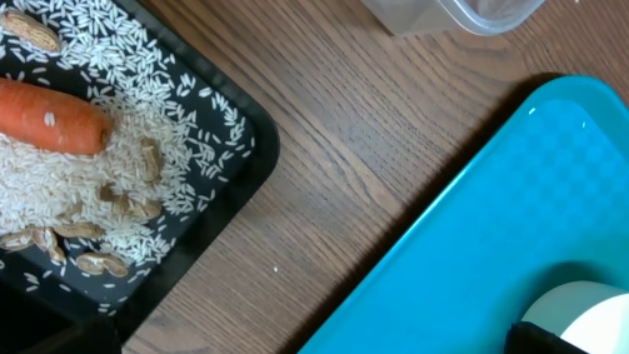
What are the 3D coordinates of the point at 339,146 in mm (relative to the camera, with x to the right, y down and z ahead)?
(16, -19, 261)

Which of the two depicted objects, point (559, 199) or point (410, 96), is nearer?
point (410, 96)

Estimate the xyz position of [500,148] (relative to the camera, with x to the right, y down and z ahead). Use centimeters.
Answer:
(12.8, -2.0, 27.9)

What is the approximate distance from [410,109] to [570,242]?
0.168 m

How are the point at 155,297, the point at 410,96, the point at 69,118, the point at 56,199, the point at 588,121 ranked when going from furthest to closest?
the point at 588,121
the point at 410,96
the point at 155,297
the point at 56,199
the point at 69,118

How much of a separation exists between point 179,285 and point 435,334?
0.189 m

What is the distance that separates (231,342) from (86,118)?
16.8 cm

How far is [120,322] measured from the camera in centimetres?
24.6

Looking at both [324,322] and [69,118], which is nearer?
[69,118]

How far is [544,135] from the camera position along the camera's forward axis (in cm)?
28.4

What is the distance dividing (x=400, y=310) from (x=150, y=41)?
0.238m

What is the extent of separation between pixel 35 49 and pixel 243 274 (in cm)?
17.3

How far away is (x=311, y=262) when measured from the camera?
0.893 feet

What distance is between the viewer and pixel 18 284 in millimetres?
236

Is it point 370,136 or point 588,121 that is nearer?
point 370,136

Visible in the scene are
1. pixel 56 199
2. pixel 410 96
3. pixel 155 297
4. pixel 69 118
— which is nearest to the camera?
pixel 69 118

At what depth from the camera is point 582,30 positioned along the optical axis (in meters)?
0.279

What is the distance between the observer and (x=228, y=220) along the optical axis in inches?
9.32

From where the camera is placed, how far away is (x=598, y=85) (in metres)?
0.268

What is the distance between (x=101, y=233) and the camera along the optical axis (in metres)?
0.234

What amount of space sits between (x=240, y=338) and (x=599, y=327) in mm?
270

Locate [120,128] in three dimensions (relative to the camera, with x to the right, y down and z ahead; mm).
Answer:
(-108, -27, 227)

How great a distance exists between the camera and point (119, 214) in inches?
9.14
